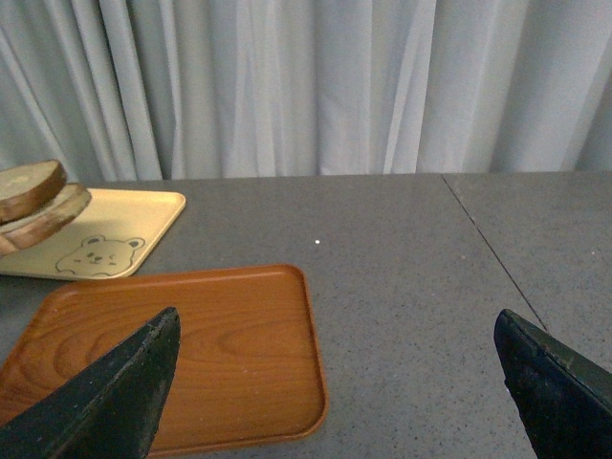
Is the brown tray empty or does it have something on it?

It's empty

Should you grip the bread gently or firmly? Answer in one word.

Gently

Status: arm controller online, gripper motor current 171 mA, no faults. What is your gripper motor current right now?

171 mA

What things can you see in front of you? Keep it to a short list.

Bread slices, yellow tray with a bear face, brown tray, grey table, curtain

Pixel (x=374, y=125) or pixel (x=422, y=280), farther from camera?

pixel (x=374, y=125)

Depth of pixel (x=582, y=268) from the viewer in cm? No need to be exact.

48 cm

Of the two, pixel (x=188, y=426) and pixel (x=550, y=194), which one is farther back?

pixel (x=550, y=194)

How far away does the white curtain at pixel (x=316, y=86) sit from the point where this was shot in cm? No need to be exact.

64 cm

